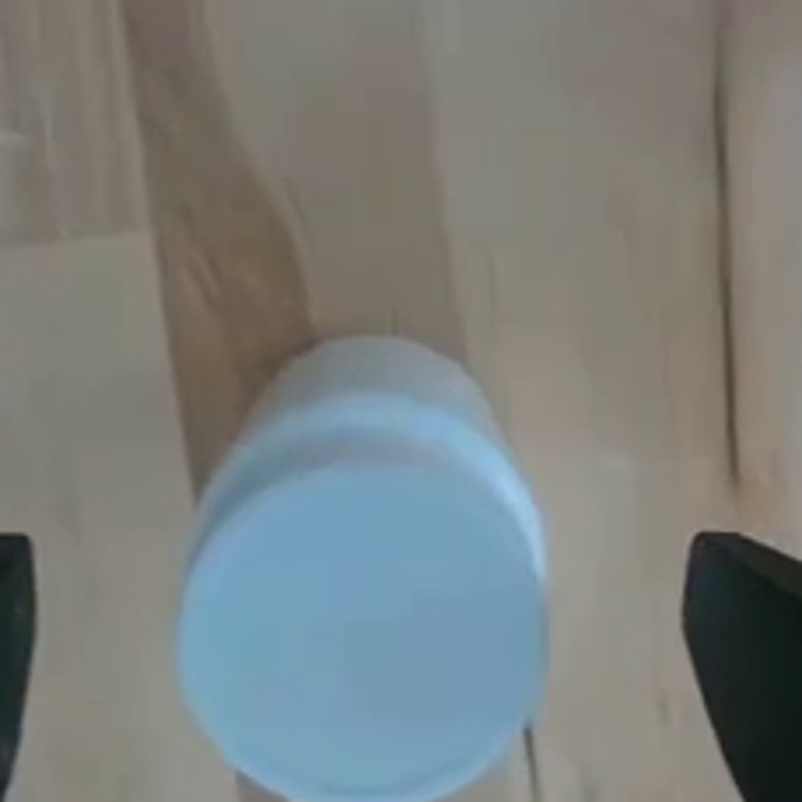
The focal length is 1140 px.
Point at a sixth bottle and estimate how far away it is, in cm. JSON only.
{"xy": [362, 621], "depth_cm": 10.1}
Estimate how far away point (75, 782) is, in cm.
18.9
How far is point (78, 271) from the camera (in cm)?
17.2
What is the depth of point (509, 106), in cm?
16.2
